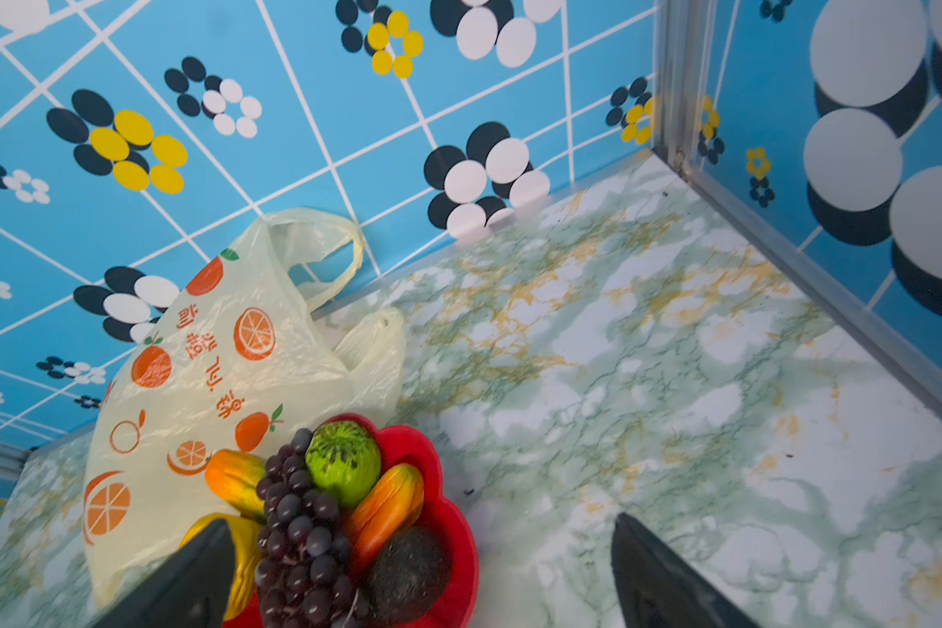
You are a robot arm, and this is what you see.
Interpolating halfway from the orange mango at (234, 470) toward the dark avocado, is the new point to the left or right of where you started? right
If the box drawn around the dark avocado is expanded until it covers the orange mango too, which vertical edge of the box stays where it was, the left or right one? right
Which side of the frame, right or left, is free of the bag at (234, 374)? right
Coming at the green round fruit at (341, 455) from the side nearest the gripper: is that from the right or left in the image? right
